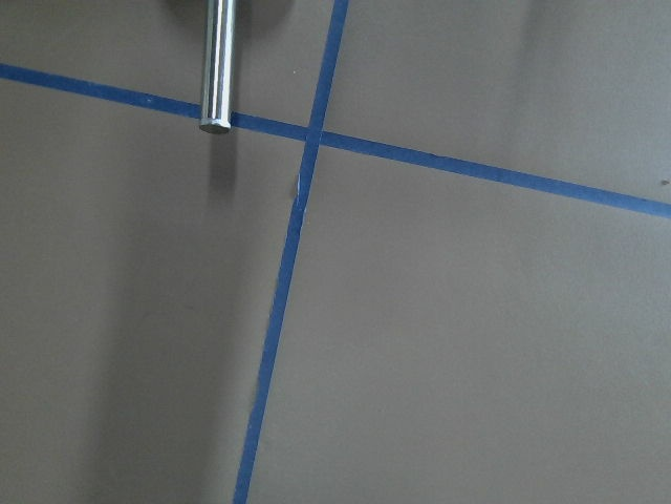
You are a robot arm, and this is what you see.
Straight-line distance, the point at 126,289 to the point at 282,159?
A. 14 centimeters B. 29 centimeters C. 7 centimeters D. 57 centimeters
A
Need depth of the point at 304,25 from the camera.
A. 34 centimeters B. 74 centimeters
A
What's the straight distance from the point at 599,223 over to the point at 273,209?
A. 24 centimeters B. 44 centimeters
A
Estimate how far from the lens the point at 282,159 is.
A. 8 centimeters B. 35 centimeters C. 17 centimeters D. 71 centimeters
B
What's the camera's distance to the point at 599,223?
A. 35 centimeters B. 54 centimeters
A
The point at 126,289 — depth?
A. 24 centimeters B. 35 centimeters
B
At what distance from the camera does the point at 363,99 appear?
A. 35 centimeters B. 58 centimeters
A
